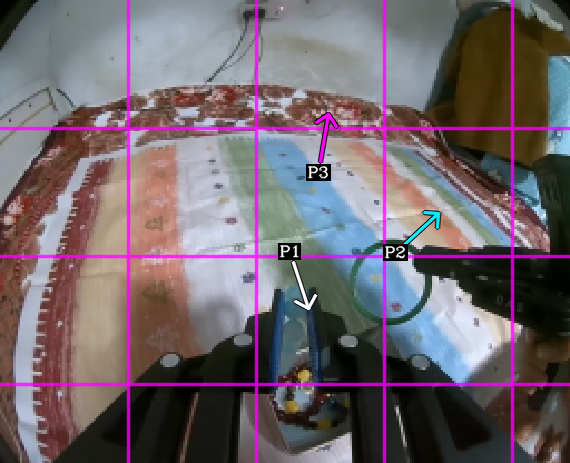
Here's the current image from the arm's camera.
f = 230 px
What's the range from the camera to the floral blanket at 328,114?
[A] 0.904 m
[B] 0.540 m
[A]
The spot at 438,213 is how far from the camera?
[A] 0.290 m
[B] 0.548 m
[B]
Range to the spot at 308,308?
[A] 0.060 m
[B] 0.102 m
[B]
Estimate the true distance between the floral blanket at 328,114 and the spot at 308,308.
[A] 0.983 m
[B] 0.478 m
[A]
